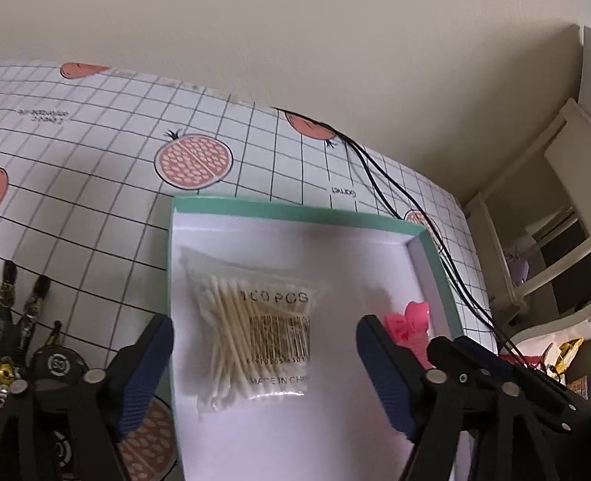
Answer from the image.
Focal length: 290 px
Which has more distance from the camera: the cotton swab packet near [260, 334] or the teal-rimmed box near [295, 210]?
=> The teal-rimmed box.
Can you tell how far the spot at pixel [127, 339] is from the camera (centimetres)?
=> About 13.8cm.
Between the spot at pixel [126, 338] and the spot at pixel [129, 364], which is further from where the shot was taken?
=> The spot at pixel [126, 338].
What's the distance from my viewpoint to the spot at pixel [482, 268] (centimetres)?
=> About 43.0cm.
